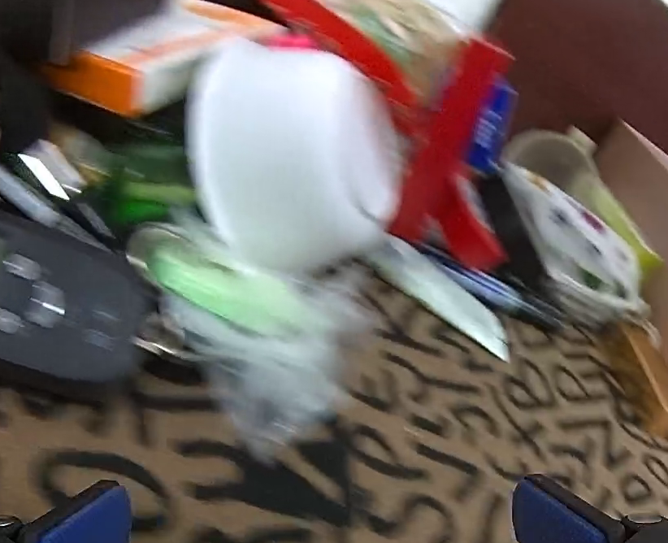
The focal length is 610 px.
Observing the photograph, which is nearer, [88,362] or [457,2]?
[88,362]

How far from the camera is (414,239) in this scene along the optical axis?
0.285m

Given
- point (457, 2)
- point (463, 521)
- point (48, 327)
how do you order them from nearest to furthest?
point (48, 327) < point (463, 521) < point (457, 2)

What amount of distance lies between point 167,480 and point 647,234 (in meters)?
0.426

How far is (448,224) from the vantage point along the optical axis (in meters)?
0.326

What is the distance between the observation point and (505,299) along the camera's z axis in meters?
0.363

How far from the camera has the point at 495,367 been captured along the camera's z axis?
1.051 ft

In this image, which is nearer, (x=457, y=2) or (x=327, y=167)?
(x=327, y=167)

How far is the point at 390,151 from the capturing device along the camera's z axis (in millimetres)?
273

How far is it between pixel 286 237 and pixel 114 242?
65 millimetres

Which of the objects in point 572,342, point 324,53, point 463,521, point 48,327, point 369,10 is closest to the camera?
point 48,327

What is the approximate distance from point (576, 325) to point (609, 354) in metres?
0.033

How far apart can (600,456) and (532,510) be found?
220 millimetres

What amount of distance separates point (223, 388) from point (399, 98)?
146mm

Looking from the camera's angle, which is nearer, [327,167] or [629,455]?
[327,167]

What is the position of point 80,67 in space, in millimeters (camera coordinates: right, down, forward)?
(-97, -82, 215)

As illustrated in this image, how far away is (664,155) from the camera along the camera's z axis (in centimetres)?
55.0

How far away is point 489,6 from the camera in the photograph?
1.592ft

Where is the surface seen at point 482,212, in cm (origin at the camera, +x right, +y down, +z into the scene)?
(8.8, -3.6, 35.7)

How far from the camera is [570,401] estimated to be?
0.334m

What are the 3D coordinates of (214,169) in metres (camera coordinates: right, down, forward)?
(-0.044, -0.038, 0.221)

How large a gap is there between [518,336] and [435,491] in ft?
0.522

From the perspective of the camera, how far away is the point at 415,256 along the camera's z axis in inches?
13.08
